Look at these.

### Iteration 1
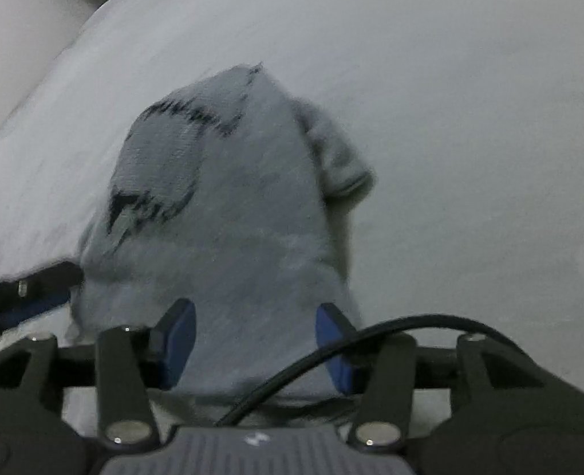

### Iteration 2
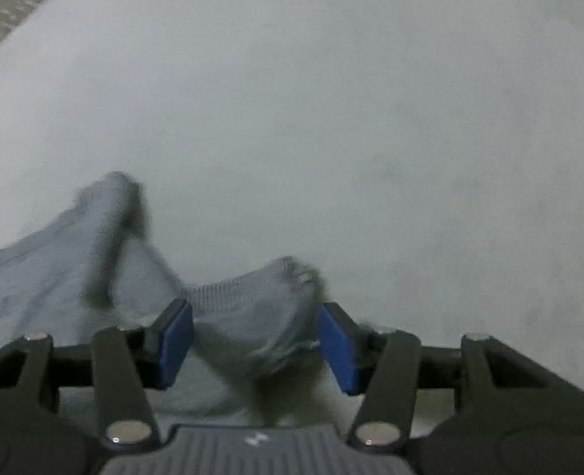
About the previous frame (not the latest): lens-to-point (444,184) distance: 9 inches
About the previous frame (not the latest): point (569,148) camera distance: 8 inches
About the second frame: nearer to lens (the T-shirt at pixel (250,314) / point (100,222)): The T-shirt at pixel (250,314)
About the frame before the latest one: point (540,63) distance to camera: 10 inches
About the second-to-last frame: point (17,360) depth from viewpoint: 3 inches
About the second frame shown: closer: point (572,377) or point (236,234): Point (572,377)
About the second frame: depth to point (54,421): 2 inches
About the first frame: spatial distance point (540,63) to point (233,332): 10 inches
